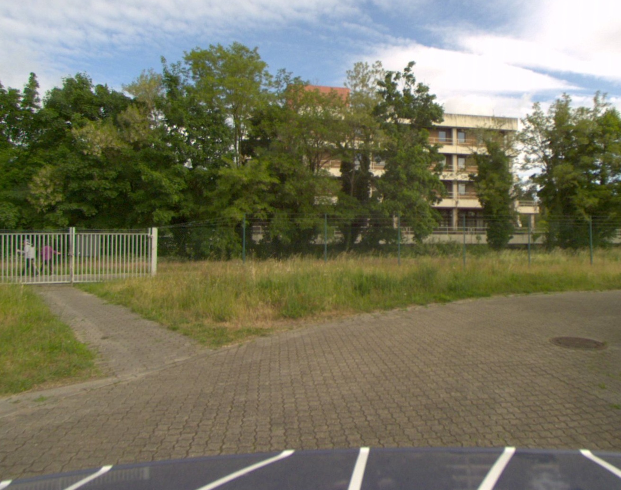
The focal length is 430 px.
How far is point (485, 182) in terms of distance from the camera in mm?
32940

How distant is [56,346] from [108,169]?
22044mm

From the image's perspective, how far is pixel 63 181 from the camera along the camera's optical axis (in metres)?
26.1

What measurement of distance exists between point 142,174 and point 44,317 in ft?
57.0

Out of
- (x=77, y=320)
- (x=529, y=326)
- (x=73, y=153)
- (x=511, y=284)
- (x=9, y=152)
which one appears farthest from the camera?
(x=9, y=152)

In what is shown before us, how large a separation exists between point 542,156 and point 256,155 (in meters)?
24.5

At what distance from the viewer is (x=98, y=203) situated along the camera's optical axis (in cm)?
2692

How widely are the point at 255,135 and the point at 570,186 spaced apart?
878 inches

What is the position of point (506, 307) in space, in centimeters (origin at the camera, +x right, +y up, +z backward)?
(488, -155, -1009)

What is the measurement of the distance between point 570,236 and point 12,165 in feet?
131

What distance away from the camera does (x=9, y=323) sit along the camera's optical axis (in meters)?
8.63

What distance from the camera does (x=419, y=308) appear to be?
9703mm

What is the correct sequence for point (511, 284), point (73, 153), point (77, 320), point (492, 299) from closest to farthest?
point (77, 320) → point (492, 299) → point (511, 284) → point (73, 153)

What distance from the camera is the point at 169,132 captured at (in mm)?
25709

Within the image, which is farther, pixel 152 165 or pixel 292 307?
pixel 152 165

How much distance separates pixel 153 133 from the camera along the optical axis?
26616mm

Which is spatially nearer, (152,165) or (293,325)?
(293,325)

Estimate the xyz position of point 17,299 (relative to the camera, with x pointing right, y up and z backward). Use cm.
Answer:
(-614, -114, -1014)

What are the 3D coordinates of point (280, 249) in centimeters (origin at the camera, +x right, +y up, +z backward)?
(-189, -28, -3111)

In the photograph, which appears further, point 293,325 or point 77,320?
point 77,320

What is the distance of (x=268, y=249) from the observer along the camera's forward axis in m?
29.3

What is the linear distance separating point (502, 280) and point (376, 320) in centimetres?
657

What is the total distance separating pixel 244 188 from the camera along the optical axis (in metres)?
26.6
